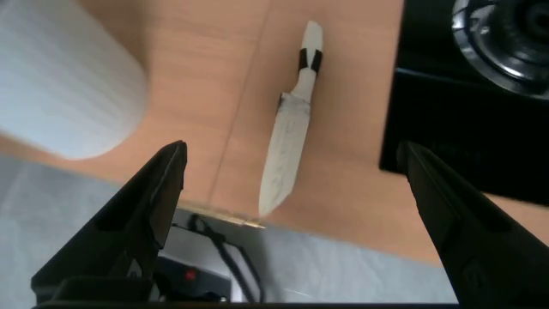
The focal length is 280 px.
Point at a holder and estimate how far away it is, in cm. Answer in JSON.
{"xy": [59, 94], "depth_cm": 26.4}
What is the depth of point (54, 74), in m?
0.249
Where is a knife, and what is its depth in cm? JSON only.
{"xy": [287, 141], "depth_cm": 36.0}
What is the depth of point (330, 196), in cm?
35.5
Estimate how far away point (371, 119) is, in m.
0.378
